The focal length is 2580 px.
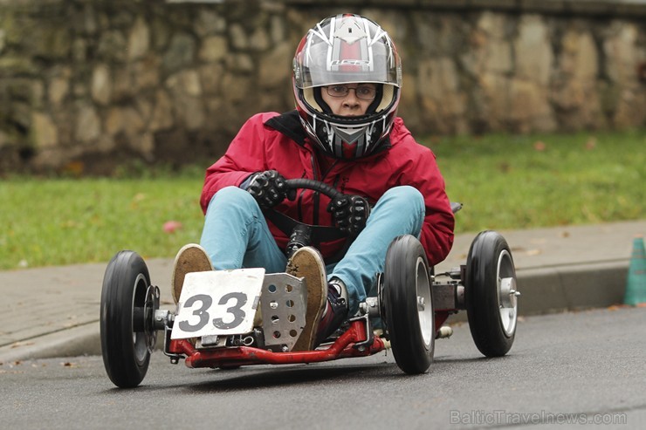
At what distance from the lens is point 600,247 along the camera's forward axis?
59.7 feet

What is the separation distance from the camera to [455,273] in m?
11.2

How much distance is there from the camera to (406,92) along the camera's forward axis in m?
29.0

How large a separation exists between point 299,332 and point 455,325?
6.41 m

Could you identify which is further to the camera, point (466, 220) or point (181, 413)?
point (466, 220)

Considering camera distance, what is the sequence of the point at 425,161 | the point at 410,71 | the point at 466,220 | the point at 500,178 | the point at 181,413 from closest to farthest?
the point at 181,413 → the point at 425,161 → the point at 466,220 → the point at 500,178 → the point at 410,71

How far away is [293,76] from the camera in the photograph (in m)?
11.2

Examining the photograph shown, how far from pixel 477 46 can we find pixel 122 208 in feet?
30.9

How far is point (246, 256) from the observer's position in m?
10.6

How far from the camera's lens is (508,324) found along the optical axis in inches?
444

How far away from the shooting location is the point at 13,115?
81.4ft

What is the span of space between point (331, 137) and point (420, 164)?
15.8 inches

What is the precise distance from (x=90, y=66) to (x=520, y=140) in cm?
592

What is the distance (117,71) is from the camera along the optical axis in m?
25.8

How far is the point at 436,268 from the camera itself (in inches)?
647

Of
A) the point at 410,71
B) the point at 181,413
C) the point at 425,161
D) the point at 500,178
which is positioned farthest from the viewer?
the point at 410,71

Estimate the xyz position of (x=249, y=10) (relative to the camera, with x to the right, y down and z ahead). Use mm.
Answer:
(-779, -2166, 27219)

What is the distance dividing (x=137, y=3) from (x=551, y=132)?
671 centimetres

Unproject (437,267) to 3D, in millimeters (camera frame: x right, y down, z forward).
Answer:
(740, 338, 16625)

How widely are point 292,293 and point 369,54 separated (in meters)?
1.88

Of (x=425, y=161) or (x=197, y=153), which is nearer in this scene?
(x=425, y=161)

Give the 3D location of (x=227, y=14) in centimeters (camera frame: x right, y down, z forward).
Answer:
(-100, -210, 2702)

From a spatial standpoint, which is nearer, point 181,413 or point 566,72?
point 181,413
